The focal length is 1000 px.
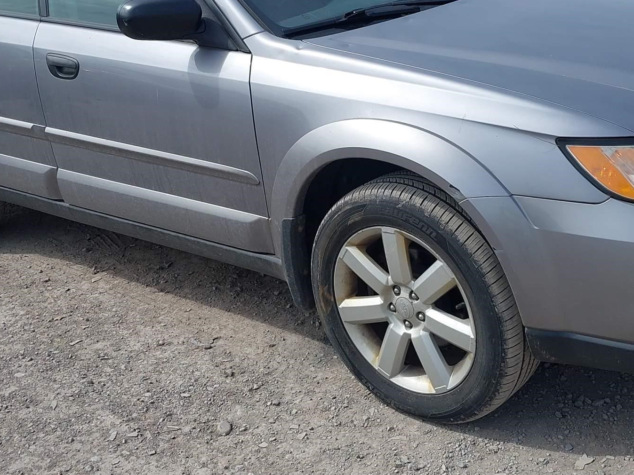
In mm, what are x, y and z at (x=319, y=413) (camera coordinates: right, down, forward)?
(12, 578, 3363)

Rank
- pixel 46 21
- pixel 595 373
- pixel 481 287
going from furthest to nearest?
pixel 46 21 → pixel 595 373 → pixel 481 287

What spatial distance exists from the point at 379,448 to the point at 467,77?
3.86 ft

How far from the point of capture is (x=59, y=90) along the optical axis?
4.00m

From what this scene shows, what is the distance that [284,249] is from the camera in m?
3.42

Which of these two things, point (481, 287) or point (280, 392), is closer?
point (481, 287)

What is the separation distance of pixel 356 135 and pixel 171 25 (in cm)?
77

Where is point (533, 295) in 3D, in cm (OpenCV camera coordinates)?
(60, 16, 276)

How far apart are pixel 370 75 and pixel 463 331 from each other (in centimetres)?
82

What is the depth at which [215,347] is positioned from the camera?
3.87 m

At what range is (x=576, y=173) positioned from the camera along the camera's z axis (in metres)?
2.63

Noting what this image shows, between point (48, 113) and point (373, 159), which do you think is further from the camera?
point (48, 113)

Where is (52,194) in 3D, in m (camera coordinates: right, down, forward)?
(-1.12, -0.19, 4.33)

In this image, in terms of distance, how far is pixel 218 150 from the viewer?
3.49 m

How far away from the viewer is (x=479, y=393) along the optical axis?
2992 millimetres

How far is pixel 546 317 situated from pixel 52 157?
232 cm

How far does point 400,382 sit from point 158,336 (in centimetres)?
119

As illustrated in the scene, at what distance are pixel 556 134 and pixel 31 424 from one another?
6.72 ft

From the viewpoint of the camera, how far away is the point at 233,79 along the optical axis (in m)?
3.37

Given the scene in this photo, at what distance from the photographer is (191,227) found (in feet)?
12.3

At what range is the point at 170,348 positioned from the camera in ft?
12.8

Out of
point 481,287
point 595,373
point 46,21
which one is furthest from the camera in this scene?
point 46,21
